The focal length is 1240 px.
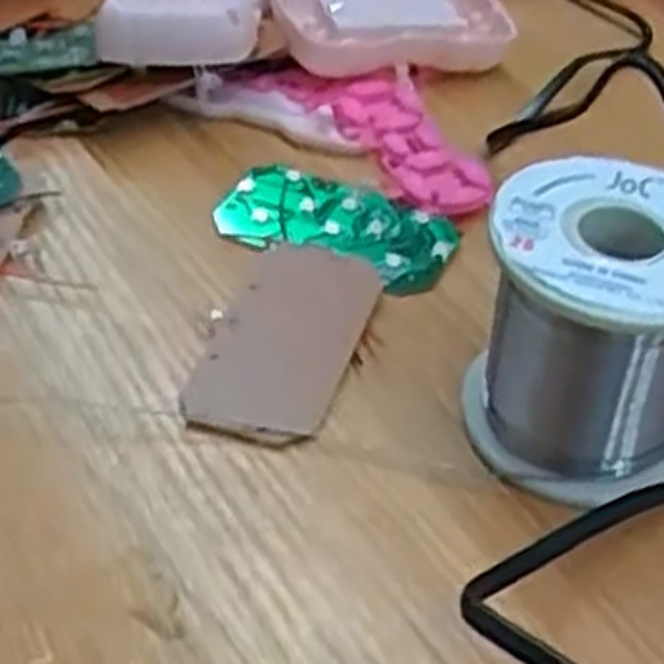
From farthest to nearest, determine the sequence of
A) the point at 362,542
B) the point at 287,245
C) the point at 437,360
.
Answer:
the point at 287,245
the point at 437,360
the point at 362,542

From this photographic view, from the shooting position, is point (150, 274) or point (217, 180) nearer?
point (150, 274)

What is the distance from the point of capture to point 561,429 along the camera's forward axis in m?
0.309

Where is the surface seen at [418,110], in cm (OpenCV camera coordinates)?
(3.0, -7.8, 42.8)

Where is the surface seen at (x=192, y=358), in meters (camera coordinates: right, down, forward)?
(-0.038, 0.007, 0.340)

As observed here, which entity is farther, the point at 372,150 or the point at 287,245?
the point at 372,150

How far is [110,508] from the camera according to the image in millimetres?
305

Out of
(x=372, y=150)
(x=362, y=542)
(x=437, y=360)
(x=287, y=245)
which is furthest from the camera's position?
(x=372, y=150)

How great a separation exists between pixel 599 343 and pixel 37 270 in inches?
6.68

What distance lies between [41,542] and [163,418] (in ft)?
0.151

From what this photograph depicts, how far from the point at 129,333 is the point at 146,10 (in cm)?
13.1

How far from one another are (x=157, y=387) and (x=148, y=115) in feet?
0.419

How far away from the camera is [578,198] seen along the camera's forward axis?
0.299 m

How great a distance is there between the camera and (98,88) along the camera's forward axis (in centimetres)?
42.0

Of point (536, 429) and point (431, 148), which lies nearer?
point (536, 429)

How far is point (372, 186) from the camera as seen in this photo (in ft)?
1.317

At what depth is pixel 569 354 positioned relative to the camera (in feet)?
0.970

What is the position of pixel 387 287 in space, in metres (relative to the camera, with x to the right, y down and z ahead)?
(0.016, -0.013, 0.365)

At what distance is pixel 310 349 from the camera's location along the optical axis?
33.8 centimetres

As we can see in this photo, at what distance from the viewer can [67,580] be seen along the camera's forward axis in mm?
287

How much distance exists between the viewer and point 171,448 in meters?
0.320

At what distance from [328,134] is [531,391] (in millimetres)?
151

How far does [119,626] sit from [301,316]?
10.4 centimetres
